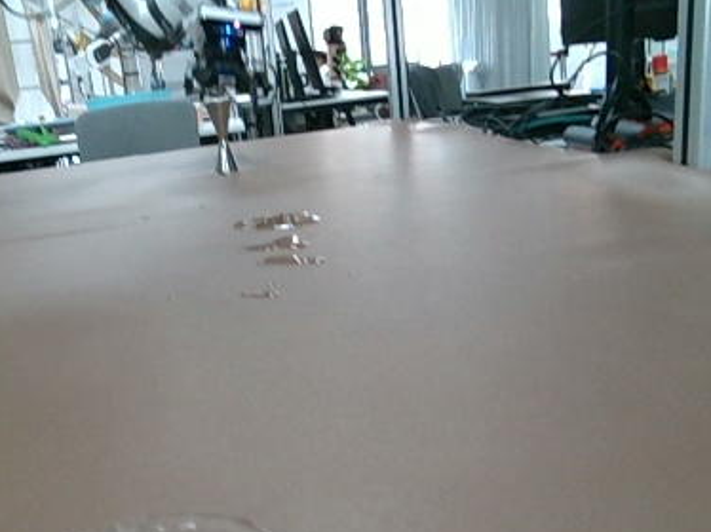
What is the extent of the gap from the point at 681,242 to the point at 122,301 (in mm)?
392

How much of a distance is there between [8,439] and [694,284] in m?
0.38

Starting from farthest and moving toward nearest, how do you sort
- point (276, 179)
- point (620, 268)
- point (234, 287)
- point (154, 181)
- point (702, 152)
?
point (154, 181), point (276, 179), point (702, 152), point (234, 287), point (620, 268)

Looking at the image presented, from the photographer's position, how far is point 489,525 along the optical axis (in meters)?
0.23

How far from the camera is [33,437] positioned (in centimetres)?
31.2

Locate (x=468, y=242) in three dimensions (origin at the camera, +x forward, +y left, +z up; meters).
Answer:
(0.596, -0.086, 0.018)

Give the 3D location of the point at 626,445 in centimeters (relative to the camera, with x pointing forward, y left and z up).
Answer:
(27.8, -9.7, -6.6)

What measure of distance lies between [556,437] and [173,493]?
0.14 metres

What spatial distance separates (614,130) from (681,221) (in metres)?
0.54

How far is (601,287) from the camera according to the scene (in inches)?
17.91

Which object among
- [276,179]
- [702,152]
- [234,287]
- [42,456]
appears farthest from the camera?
[276,179]

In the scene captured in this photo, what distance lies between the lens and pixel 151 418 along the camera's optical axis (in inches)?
12.78

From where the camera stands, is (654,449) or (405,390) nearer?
(654,449)

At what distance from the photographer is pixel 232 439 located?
0.30m

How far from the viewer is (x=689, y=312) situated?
40.4cm

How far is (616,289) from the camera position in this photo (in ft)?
1.48

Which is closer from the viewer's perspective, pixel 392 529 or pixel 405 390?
pixel 392 529

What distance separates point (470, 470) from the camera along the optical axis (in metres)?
0.27

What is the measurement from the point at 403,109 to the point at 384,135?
0.35 m

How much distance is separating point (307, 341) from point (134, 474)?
0.488 ft

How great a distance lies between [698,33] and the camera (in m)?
0.69

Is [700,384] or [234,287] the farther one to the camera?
[234,287]

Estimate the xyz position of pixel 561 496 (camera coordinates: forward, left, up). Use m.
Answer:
(0.248, -0.067, -0.076)
